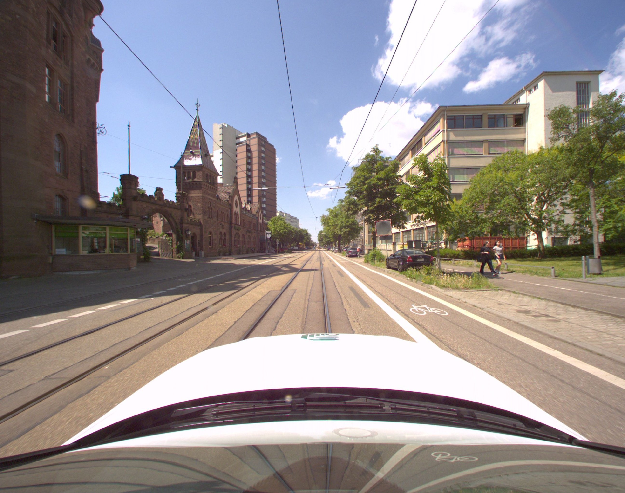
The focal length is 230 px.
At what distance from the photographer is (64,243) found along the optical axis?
13710mm

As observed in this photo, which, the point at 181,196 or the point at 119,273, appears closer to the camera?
the point at 119,273

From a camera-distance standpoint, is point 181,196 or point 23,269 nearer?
point 23,269

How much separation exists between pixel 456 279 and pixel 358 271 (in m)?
5.95

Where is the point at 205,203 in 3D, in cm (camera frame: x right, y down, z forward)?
(-1464, -547, 3081)

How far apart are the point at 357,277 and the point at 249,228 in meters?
41.9

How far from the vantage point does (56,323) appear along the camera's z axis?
501 centimetres

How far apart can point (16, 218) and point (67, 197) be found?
4199mm

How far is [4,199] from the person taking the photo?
1112 cm

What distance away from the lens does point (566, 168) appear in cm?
1168

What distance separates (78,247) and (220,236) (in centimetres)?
2040

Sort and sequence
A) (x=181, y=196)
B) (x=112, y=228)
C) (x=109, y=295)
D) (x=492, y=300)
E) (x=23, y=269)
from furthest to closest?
(x=181, y=196)
(x=112, y=228)
(x=23, y=269)
(x=109, y=295)
(x=492, y=300)

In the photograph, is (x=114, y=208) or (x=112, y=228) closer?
(x=112, y=228)

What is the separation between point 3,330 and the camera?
4.69 m

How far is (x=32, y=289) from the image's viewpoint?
9212 millimetres

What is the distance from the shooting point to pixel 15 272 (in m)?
11.3

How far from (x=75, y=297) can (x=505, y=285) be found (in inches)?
591

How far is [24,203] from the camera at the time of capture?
11658mm

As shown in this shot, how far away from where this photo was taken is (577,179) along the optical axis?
11.0m

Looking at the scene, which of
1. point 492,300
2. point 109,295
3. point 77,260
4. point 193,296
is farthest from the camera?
point 77,260

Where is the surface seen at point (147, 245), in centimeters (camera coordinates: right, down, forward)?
(-1587, 7, 2197)

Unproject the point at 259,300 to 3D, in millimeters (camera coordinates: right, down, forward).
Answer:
(-1647, 1569, 6667)

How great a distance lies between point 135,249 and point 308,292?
1476cm
